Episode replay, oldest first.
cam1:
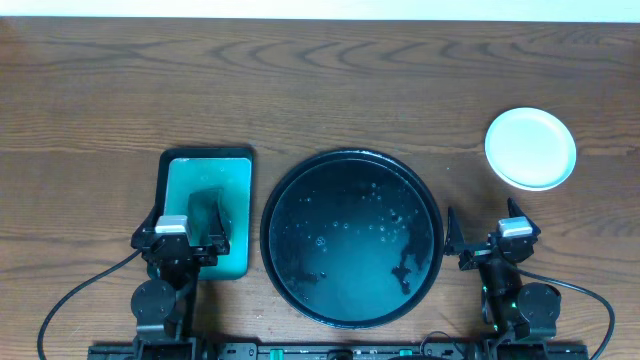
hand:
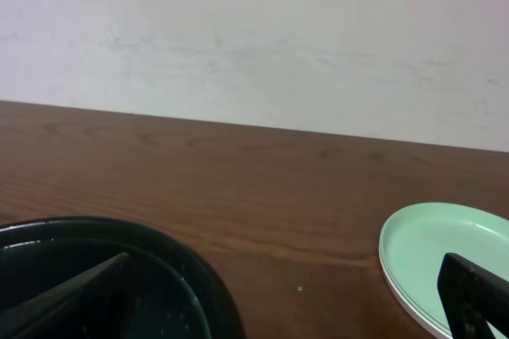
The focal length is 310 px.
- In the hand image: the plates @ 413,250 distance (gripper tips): 284 millimetres.
